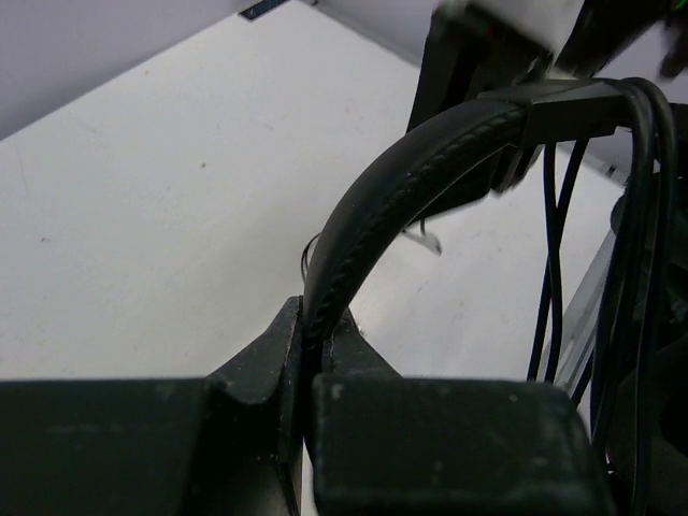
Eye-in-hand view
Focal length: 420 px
Report the point-to-point distance between pixel [182, 276] and pixel [188, 69]. Give it in centimeters.
Approximately 36.7 centimetres.
Distance between pixel [66, 54] and pixel [244, 85] please
Give it in centimeters.
Just about 24.0 centimetres.
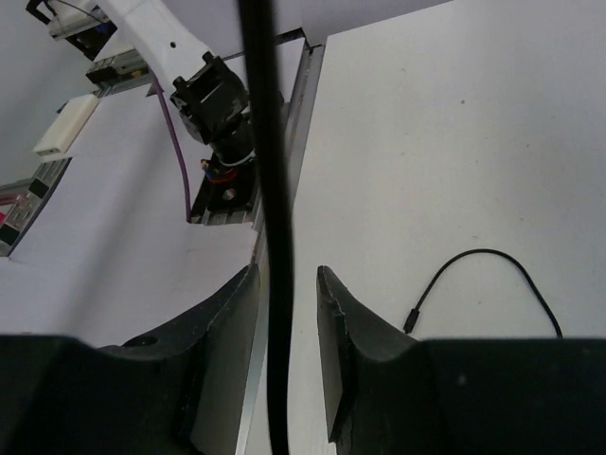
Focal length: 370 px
Report the point-to-point distance between pixel [531, 18] and pixel [426, 377]. Give it in centimeters.
Approximately 62.5 centimetres.
Distance between pixel [155, 291] and pixel [559, 68] please
Give it in centimeters.
Just about 55.9 centimetres.
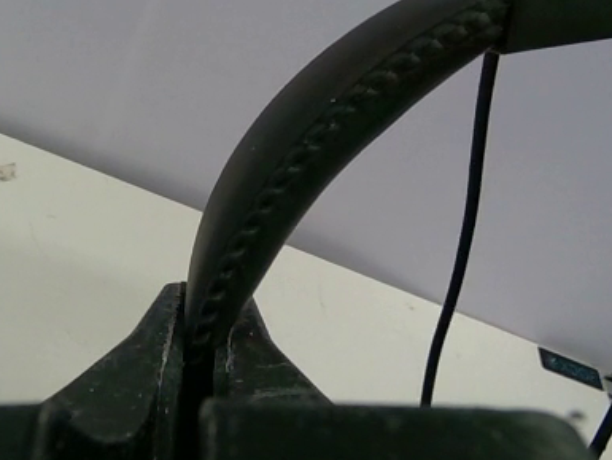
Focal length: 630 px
Report the point-to-point distance between pixel [18, 436] and pixel [209, 261]. Give it in centimeters.
Approximately 6.9 centimetres.
Distance between pixel [113, 409] and pixel [514, 5] please
Give it in centimeters.
Just about 8.4 centimetres.
